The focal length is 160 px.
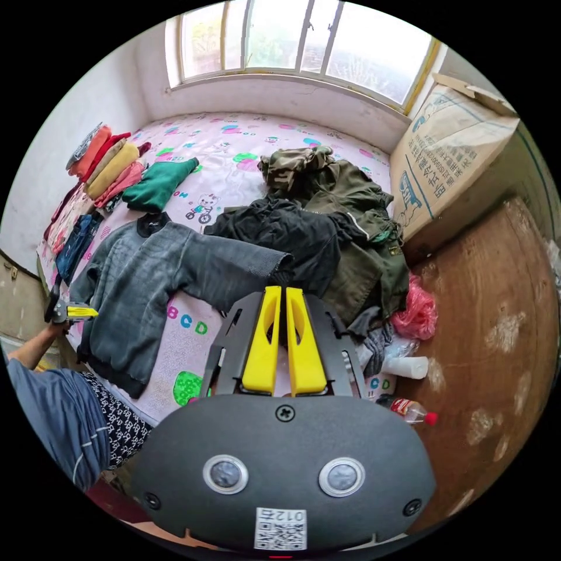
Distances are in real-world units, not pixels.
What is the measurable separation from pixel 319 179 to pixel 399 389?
99.5 centimetres

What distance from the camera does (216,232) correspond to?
633 millimetres

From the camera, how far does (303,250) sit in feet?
1.642

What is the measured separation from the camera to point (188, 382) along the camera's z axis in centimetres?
46.3

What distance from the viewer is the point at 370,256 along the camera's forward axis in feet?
1.592

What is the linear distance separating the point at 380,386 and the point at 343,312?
1.325 feet

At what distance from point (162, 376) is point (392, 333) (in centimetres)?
88.0

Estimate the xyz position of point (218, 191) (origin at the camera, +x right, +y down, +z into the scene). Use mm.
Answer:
(-315, -482, 740)

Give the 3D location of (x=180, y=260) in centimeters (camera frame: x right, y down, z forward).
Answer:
(-39.4, -9.5, 58.2)

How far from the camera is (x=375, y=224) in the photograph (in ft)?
1.941

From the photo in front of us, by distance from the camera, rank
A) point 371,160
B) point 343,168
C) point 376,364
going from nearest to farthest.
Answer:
point 376,364
point 343,168
point 371,160

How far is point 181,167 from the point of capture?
0.684m

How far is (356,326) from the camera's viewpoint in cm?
46.2

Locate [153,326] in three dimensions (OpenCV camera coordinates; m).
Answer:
(-0.478, 0.159, 0.501)

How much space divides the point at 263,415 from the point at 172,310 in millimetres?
644

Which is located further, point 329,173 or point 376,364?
point 329,173

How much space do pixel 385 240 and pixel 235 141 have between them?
4.034ft

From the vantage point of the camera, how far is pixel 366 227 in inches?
22.63

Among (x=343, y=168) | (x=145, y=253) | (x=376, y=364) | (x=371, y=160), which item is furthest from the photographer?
(x=371, y=160)

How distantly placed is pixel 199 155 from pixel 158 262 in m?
0.847

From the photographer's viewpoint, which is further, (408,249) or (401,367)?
(408,249)

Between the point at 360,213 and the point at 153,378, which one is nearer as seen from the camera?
the point at 153,378

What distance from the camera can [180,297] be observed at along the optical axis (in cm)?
56.3
